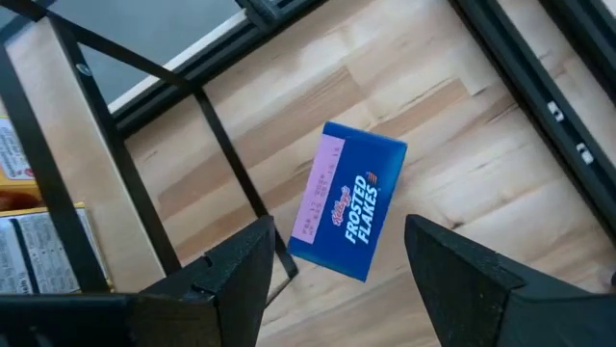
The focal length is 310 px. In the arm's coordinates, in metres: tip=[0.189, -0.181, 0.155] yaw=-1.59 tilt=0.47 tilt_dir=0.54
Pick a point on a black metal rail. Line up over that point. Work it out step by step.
Black metal rail: pixel (587, 165)
Spot straight below the gripper: (360, 215)
Gap right in the image ≈ 0.152 m
Gap up in the image ≈ 0.030 m
Image right, in the arm's axes = (cos(yaw), sin(yaw)) = (cos(-1.59), sin(-1.59)) = (-0.019, -1.000)
Image up, in the arm's axes = (-sin(yaw), cos(yaw)) = (1.000, -0.019)
Move = gap right · image right + gap up · image up = 0.152 · (-0.019, -1.000) + 0.030 · (1.000, -0.019) = (0.027, -0.153) m
Target = tip + move = (0.189, -0.181) + (0.027, -0.153) = (0.216, -0.334) m
Length of the move = √(0.027² + (-0.153)²) = 0.155 m
Lined up to begin with (within 0.02 m)? 0.155 ≥ 0.02, so no
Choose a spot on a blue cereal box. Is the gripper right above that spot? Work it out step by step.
Blue cereal box: pixel (360, 157)
Spot straight below the gripper: (360, 215)
Gap right in the image ≈ 0.000 m
Gap up in the image ≈ 0.029 m
Image right, in the arm's axes = (cos(yaw), sin(yaw)) = (cos(-1.59), sin(-1.59)) = (-0.019, -1.000)
Image up, in the arm's axes = (-sin(yaw), cos(yaw)) = (1.000, -0.019)
Move = gap right · image right + gap up · image up = 0.000 · (-0.019, -1.000) + 0.029 · (1.000, -0.019) = (0.029, -0.001) m
Target = tip + move = (0.189, -0.181) + (0.029, -0.001) = (0.218, -0.182) m
Length of the move = √(0.029² + (-0.001)²) = 0.029 m
Lined up (within 0.02 m)? 0.029 ≥ 0.02, so no
